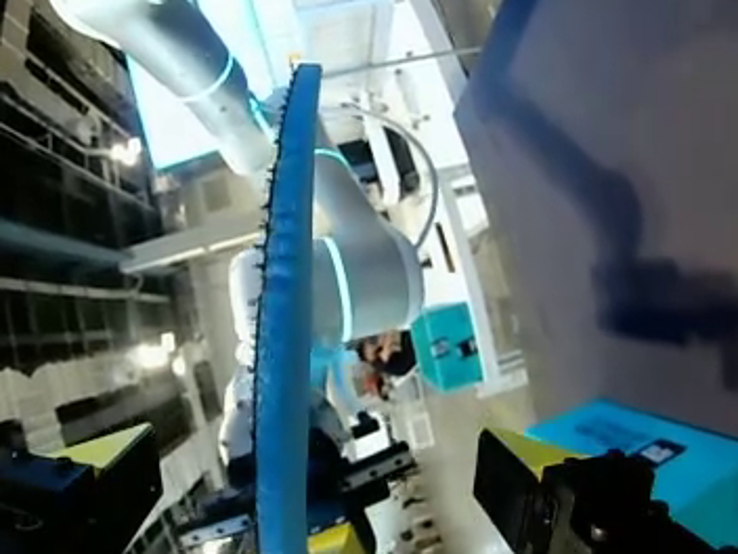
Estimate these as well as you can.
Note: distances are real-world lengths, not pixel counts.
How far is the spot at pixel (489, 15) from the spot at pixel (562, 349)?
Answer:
198 cm.
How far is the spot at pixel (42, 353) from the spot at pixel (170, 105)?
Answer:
441 cm.
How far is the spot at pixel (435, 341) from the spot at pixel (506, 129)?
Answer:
89 cm.
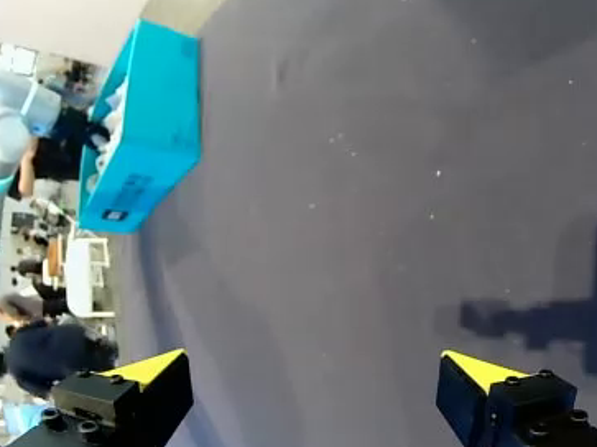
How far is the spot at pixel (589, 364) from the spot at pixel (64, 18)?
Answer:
656 cm.
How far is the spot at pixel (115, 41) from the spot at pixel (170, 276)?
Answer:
596 cm.
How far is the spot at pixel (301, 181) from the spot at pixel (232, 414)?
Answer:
33 cm.
